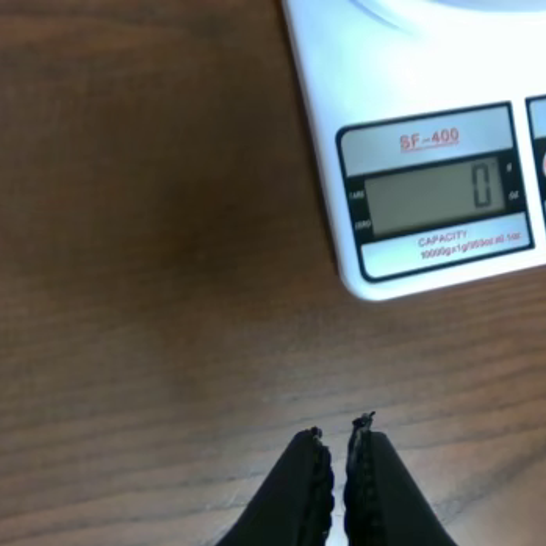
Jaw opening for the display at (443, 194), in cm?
2.0
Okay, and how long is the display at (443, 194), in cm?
5.0
